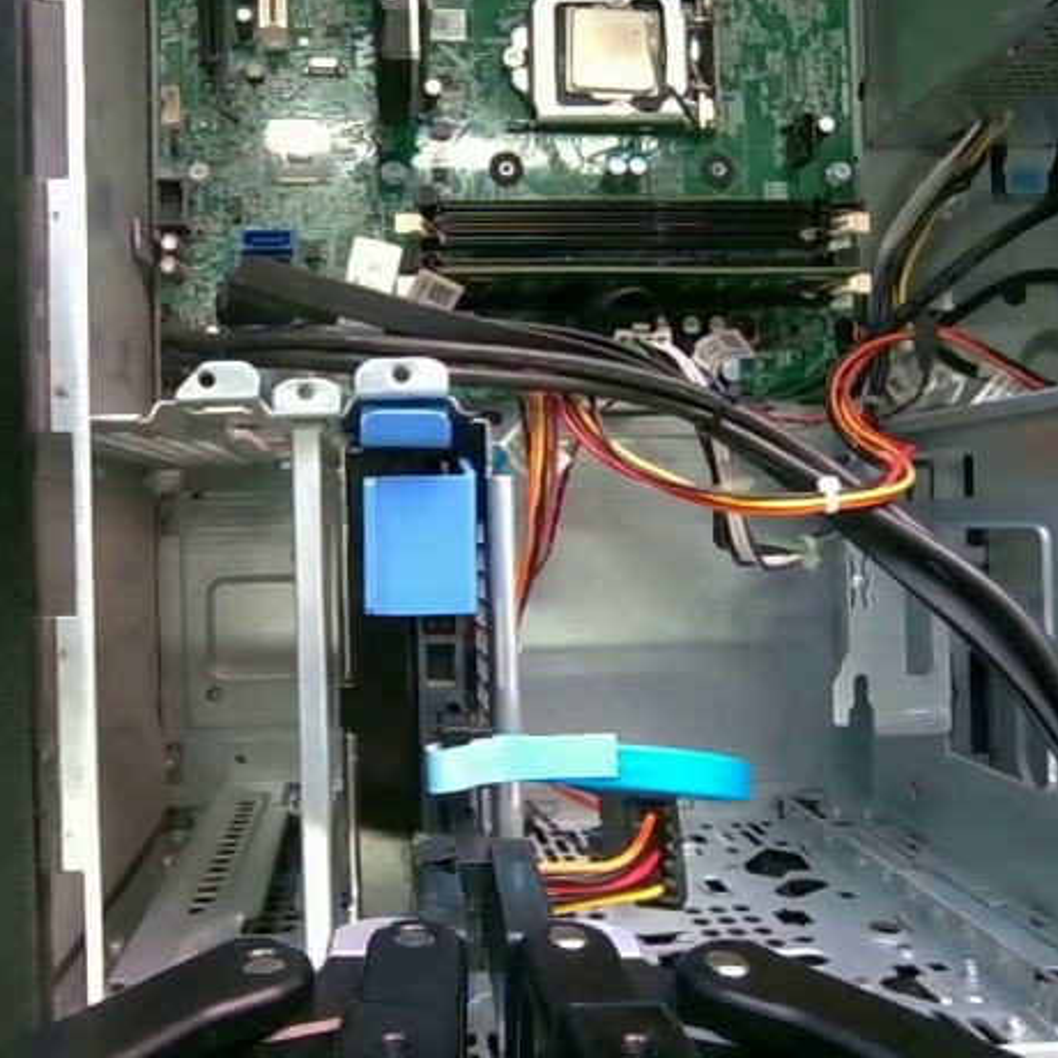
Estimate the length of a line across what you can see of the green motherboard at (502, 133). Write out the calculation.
True span ≈ 24.5 cm
Endpoints: (157, 139), (853, 128)
Span in the image = √((853 - 157)² + (139 - 128)²) = 696 px
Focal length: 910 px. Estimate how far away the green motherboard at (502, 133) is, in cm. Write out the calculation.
Distance from the camera = focal length · true span / span in the image = 910 · 24.5 / 696 = 32.0 cm
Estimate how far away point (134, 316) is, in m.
0.281
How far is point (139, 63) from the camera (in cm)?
29.5
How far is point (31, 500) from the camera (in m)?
0.151
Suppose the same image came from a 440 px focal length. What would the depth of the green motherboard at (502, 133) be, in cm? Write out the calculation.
Distance from the camera = focal length · true span / span in the image = 440 · 24.5 / 696 = 15.5 cm
